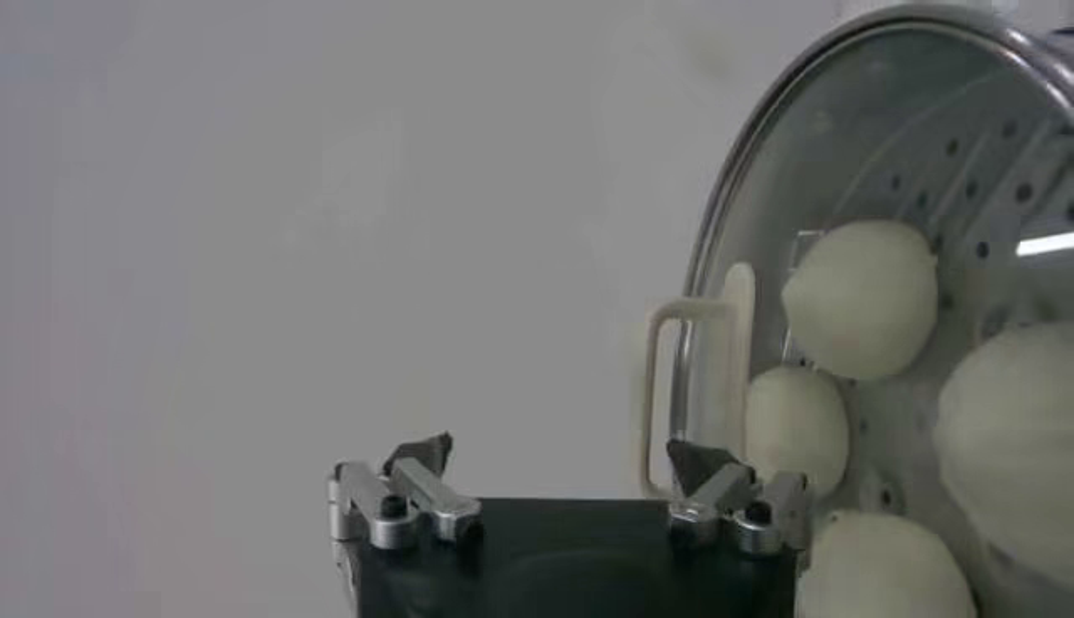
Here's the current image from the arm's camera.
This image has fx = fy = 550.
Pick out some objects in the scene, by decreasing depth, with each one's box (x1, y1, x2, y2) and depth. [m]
- white steamed bun: [745, 368, 849, 497], 0.300 m
- white steamed bun: [782, 220, 938, 380], 0.242 m
- metal steamer pot: [638, 5, 1074, 618], 0.231 m
- white steamed bun: [795, 512, 975, 618], 0.224 m
- white steamed bun: [933, 322, 1074, 589], 0.154 m

